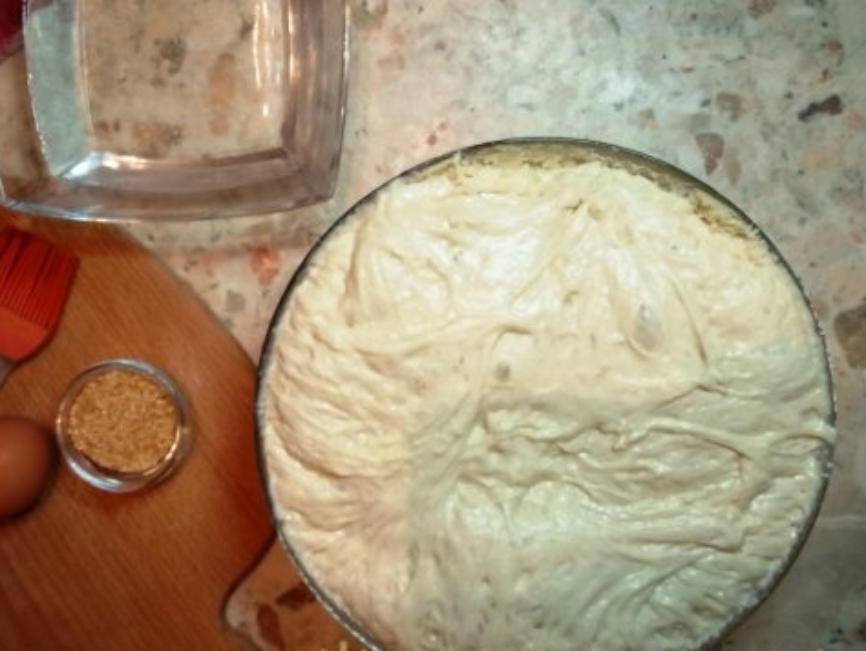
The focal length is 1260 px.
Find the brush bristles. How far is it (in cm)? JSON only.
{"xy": [26, 277], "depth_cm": 60.1}
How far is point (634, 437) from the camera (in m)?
0.516
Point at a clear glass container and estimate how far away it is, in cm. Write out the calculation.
Location: (112, 474)
Edge pixels: (59, 443), (189, 416)
Apparent span = √((189 − 59)² + (443 − 416)²) = 133 px
Real span ≈ 6.3 cm
Depth = focal length × real span ÷ apparent span = 1260 × 6.3 ÷ 133 = 59.7 cm
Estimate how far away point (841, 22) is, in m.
0.605
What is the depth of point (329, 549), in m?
0.532
